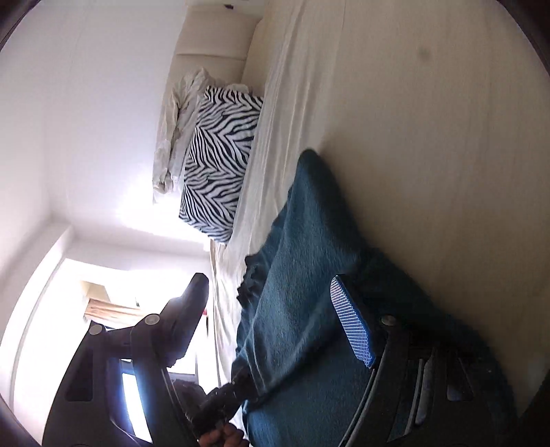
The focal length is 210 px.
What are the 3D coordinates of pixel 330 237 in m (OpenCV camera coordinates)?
(0.044, 0.010, 0.152)

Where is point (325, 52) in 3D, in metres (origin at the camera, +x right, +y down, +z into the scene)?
(0.069, -0.216, 0.198)

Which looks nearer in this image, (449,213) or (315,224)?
(449,213)

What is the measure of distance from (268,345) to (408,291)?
0.207m

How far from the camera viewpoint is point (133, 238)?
2.276 m

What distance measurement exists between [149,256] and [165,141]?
2009mm

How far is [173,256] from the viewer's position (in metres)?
2.486

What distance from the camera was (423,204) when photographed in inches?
3.55

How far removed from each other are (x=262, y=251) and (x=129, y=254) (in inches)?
102.99

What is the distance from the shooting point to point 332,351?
0.458ft

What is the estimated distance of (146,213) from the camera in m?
2.107

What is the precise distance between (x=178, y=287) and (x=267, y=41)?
8.591 feet

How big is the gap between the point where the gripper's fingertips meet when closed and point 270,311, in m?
0.136

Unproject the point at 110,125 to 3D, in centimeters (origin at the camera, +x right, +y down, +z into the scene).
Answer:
(-154.3, -94.8, 146.7)

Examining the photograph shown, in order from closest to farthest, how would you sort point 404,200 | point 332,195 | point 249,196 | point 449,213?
point 449,213 → point 404,200 → point 332,195 → point 249,196

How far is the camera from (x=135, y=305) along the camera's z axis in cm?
248.0

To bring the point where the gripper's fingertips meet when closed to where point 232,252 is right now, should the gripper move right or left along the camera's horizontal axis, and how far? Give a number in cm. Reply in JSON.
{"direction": "left", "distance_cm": 12.3}

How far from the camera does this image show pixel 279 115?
34.5 cm

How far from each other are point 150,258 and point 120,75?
2104mm

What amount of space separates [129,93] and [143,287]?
2.229m

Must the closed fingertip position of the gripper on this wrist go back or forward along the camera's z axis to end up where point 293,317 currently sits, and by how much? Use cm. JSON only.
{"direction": "forward", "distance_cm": 6.2}

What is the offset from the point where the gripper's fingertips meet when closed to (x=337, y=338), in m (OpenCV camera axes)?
(0.050, 0.050, 0.009)

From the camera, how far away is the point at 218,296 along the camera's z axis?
0.957 meters

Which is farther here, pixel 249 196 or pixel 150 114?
pixel 150 114

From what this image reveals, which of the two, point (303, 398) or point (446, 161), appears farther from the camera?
point (303, 398)

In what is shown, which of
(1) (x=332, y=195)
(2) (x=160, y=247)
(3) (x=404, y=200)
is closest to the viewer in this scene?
(3) (x=404, y=200)

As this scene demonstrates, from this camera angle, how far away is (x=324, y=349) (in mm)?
147
